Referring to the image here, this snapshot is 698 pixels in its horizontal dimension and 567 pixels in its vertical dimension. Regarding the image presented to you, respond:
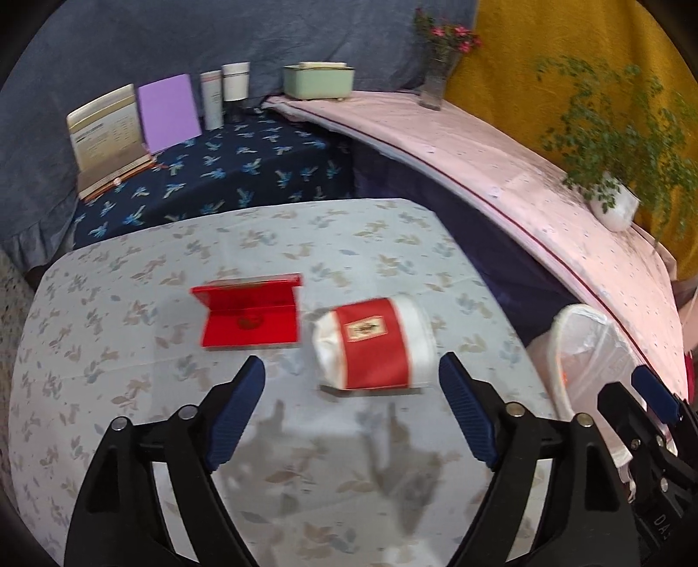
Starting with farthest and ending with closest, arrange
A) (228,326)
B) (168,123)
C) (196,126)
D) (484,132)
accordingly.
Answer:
(484,132)
(196,126)
(168,123)
(228,326)

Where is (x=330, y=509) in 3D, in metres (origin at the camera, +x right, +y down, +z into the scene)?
(-0.013, 0.161, 0.139)

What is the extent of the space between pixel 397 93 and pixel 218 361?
3.713ft

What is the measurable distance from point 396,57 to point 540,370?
1.142 meters

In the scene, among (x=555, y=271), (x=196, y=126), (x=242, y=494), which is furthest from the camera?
(x=196, y=126)

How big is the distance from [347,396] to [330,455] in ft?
0.167

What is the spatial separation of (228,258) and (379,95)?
884mm

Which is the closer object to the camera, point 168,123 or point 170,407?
point 170,407

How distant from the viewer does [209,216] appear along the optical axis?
1.062 ft

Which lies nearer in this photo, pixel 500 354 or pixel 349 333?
pixel 349 333

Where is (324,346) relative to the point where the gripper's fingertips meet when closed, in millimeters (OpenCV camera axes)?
(-18, 12, 60)

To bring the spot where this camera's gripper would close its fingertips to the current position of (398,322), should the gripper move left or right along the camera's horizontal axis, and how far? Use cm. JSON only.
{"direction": "right", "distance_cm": 3.7}

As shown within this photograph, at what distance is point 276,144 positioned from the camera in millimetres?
575

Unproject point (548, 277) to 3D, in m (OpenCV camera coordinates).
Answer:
(0.402, -0.011, 0.434)

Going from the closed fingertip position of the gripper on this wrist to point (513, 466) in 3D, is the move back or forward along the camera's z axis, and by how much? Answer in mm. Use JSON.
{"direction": "back", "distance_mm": 83}

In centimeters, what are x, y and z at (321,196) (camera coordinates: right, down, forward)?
(-8.0, -24.2, 72.1)

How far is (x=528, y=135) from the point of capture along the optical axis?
741mm

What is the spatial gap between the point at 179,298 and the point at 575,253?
54.8 cm

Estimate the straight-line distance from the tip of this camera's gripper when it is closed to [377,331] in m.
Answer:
0.073

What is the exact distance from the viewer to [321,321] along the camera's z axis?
0.653ft

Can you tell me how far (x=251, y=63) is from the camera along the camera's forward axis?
574 mm

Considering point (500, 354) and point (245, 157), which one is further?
point (245, 157)

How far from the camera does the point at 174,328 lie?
21.5 centimetres

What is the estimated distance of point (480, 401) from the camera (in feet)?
0.249

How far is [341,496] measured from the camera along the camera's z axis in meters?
0.147

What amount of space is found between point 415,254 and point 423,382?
0.566 feet

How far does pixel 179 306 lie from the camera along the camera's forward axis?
0.758ft
